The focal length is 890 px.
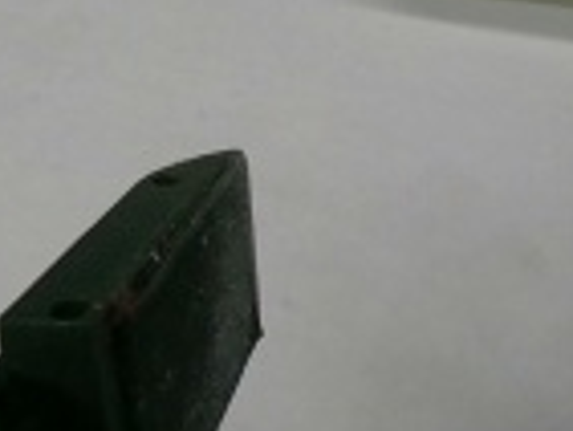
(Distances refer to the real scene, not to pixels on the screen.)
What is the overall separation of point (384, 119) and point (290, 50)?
0.126ft

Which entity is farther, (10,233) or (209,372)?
(10,233)

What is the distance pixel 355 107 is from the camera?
0.208 metres

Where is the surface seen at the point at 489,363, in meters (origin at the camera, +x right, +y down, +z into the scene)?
(0.037, 0.027, 0.157)

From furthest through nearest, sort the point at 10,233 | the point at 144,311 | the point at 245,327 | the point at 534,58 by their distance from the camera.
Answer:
1. the point at 10,233
2. the point at 534,58
3. the point at 245,327
4. the point at 144,311

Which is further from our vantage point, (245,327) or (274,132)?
(274,132)

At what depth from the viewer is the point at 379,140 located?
0.651 feet

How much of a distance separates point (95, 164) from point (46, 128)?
23 millimetres

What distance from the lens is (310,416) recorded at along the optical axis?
16.5 cm

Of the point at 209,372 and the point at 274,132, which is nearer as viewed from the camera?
the point at 209,372

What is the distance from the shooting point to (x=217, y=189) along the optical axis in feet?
0.315

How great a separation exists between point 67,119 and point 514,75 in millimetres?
116

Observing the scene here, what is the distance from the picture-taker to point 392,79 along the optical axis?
8.21 inches

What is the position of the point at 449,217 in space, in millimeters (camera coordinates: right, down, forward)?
(34, 0, 179)

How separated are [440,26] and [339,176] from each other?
0.049 m

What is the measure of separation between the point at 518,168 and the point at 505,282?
28 millimetres

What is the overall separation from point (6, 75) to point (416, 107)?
0.122 meters

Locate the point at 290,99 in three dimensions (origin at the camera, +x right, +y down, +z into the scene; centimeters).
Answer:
(0.2, -2.8, 21.6)

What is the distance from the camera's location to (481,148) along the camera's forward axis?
18.7 cm

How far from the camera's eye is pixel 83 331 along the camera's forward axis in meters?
0.072

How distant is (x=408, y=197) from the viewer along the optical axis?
0.611 feet

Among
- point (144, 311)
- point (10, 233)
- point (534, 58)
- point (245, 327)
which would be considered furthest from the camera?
point (10, 233)

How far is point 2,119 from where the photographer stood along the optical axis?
0.821 feet
